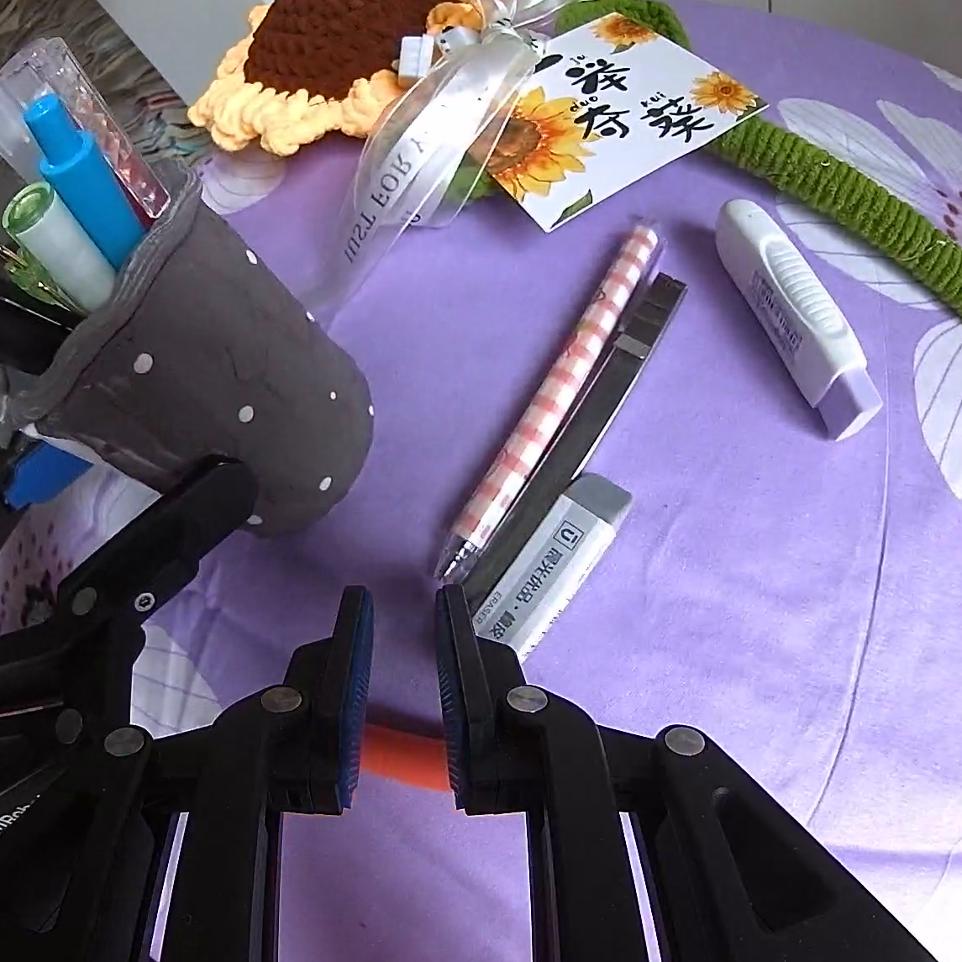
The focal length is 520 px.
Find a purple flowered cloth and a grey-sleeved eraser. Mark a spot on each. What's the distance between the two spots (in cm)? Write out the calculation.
Purple flowered cloth: pixel (706, 691), depth ≈ 10.3 cm
Grey-sleeved eraser: pixel (550, 565), depth ≈ 12.1 cm
Gap across the image ≈ 4.9 cm
Depth gap = 12.1 - 10.3 = 1.8 cm
Distance = sqrt(gap across the image^2 + depth gap^2) = sqrt(4.9^2 + 1.8^2) = 5.2 cm
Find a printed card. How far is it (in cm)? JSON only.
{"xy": [622, 119], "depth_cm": 14.1}
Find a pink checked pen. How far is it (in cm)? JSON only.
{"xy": [554, 396], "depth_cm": 13.7}
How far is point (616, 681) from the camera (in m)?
0.112
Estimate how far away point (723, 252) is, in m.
0.132
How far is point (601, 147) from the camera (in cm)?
14.2
